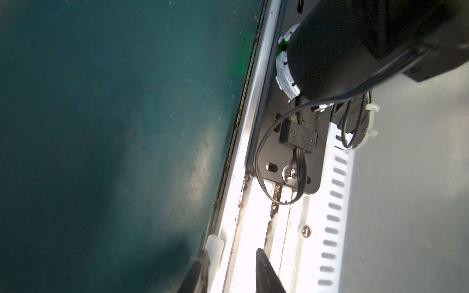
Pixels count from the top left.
Prompt: Is the cap at (214, 245) right of the gripper or left of it? Format: JSON
Response: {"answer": "left"}

Prompt: How far ahead of the fingertips is the cap at (214, 245), measured along the gripper's pointing direction? Give it in centimetres. Round it. Format: JSON
Response: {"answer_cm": 1}

